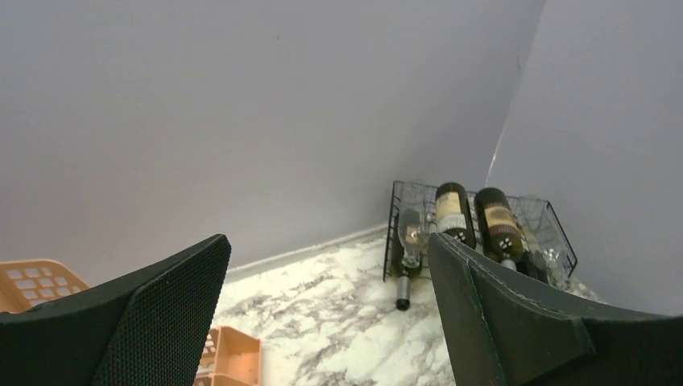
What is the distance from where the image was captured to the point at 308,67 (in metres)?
0.616

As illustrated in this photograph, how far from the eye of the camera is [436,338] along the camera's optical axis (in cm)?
67.8

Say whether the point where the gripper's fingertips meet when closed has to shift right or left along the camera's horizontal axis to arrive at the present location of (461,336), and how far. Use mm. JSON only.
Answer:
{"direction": "right", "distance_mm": 45}

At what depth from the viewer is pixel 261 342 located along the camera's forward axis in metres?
0.611

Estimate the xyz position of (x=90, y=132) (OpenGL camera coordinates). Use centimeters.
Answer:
(-38.4, 9.8, -52.2)

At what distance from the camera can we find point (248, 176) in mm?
687

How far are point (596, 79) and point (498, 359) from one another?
856mm

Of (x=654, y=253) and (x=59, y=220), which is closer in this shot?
(x=59, y=220)

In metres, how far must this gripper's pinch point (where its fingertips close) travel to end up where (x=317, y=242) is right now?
0.744

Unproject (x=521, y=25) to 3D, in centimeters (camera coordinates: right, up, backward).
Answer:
(40.0, 38.9, -78.1)

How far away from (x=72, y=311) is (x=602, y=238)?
38.12 inches

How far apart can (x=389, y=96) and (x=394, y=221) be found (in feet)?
0.905

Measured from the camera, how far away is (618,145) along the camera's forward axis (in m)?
0.716

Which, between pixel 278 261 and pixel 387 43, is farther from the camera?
pixel 278 261

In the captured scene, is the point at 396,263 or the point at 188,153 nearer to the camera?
the point at 188,153

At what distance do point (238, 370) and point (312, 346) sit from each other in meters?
0.136

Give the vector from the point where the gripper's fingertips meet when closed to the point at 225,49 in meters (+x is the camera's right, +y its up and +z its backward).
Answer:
(-0.177, 0.248, -0.390)

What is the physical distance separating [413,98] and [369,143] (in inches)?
5.37

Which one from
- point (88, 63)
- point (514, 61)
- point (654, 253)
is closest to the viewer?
point (88, 63)

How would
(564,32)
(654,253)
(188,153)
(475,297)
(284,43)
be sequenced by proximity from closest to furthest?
(475,297) → (284,43) → (188,153) → (654,253) → (564,32)

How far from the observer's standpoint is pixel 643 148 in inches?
26.73

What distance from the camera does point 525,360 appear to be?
7.4 centimetres

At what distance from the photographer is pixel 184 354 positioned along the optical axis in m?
0.107

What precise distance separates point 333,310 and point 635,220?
2.152 ft

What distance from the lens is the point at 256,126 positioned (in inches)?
25.01

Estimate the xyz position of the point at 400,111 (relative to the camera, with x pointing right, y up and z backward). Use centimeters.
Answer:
(12.2, 18.8, -76.4)

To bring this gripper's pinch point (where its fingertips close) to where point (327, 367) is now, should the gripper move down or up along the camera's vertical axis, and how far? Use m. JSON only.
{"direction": "down", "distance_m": 0.286}
